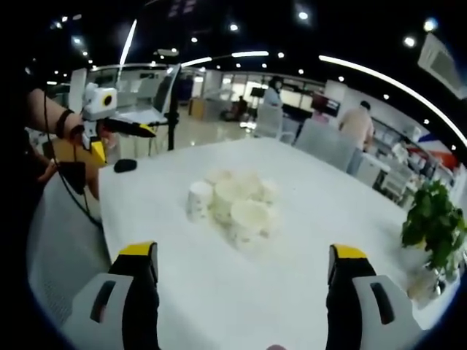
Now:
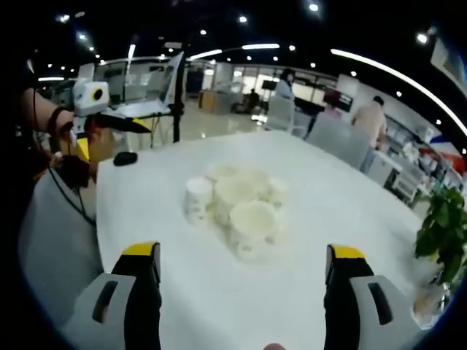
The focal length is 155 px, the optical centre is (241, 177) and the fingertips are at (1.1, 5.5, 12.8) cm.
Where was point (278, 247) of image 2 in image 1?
[273, 242]
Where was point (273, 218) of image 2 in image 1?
[268, 214]
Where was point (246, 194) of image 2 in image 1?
[242, 194]
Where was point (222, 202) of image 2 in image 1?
[221, 202]
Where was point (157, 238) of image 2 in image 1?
[155, 238]
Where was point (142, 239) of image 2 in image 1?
[140, 239]
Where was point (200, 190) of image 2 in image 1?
[202, 191]
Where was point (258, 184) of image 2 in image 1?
[252, 186]
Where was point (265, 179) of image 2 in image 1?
[259, 182]
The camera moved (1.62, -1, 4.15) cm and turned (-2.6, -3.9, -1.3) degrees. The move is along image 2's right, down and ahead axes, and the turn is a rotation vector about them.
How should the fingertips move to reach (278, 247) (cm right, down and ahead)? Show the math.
In image 1: (273, 242)
Lens distortion: too large to triangulate
Depth by eye ~ 28.8 cm
Right of the camera ~ 7.6 cm
Down from the camera ~ 14.4 cm
Offset = (right, down, depth) - fingertips = (7.6, 14.4, 28.8) - (1.1, 5.5, 12.8) = (6.5, 8.9, 16.0) cm
Would closing now pinch that exact spot? no
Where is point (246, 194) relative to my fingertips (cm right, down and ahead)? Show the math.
In image 1: (242, 194)
Lens distortion: small
With the camera's turn undone = (242, 194) rotated by (2.6, 3.9, 1.3) degrees = (252, 187)
Shift in y = 187 - 194 = -7 px, too small to triangulate
Depth by eye ~ 29.0 cm
Right of the camera = (x - centre x) * depth / focal length = (246 - 241) * 29.0 / 155 = 0.9 cm
Down from the camera = (y - centre y) * depth / focal length = (194 - 177) * 29.0 / 155 = 3.2 cm
Offset = (right, down, depth) - fingertips = (0.9, 3.2, 29.0) - (1.1, 5.5, 12.8) = (-0.2, -2.3, 16.2) cm
Would closing now pinch that exact spot? no
